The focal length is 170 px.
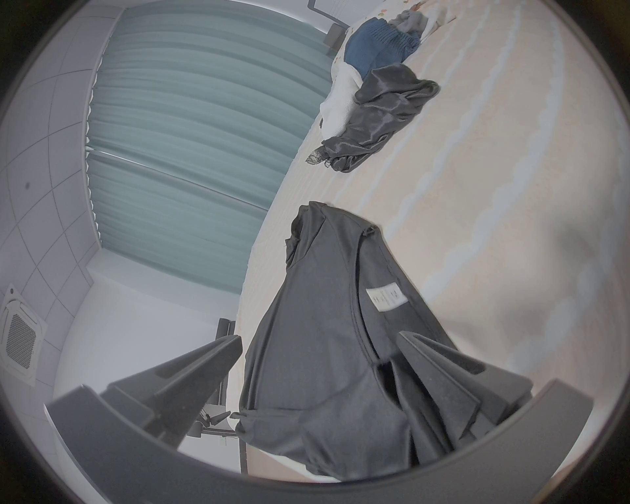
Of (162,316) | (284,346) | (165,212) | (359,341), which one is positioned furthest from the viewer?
(162,316)

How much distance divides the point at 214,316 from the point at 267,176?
2.084m

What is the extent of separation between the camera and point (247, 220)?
1774mm

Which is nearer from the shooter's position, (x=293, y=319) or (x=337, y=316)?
(x=337, y=316)

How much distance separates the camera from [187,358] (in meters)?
0.053

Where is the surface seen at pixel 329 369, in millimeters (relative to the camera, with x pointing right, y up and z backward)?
(18, -137, -175)

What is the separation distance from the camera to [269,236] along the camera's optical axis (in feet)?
2.880

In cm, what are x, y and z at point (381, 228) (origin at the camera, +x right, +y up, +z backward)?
(7.7, 2.6, -18.7)

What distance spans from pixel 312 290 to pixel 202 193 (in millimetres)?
1792

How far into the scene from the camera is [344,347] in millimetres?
170

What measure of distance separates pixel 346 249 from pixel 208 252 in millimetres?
2258

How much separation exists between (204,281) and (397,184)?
281.0cm

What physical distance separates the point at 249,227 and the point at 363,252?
1845 millimetres

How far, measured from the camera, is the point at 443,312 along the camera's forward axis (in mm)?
100

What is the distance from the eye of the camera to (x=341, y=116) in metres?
0.273

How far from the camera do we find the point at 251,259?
1338mm

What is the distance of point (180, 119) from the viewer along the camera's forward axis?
98.8 centimetres

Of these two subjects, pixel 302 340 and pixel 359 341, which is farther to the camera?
pixel 302 340

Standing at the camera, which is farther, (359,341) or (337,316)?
(337,316)

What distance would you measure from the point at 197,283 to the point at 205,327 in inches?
27.75

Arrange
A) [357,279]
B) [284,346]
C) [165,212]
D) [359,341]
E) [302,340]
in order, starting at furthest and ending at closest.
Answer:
[165,212]
[284,346]
[302,340]
[357,279]
[359,341]

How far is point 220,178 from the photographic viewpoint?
1.439 m

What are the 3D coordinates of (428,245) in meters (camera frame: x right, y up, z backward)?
(0.097, 0.005, -0.128)
